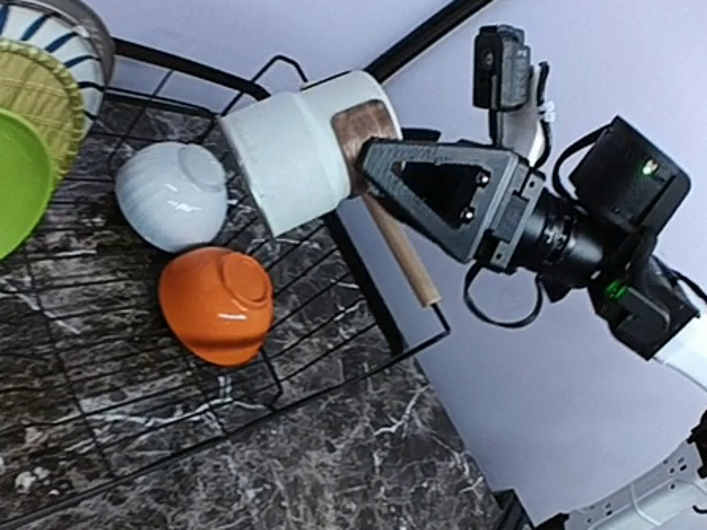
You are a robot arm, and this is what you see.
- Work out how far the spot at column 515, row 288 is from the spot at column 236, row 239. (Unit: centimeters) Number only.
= 43.6
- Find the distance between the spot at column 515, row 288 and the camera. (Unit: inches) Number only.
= 32.1
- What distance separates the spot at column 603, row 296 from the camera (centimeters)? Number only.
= 34.8
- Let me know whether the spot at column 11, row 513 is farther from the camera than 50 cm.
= nope
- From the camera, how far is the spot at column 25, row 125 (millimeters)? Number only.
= 282
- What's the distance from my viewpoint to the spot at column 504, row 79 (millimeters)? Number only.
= 300
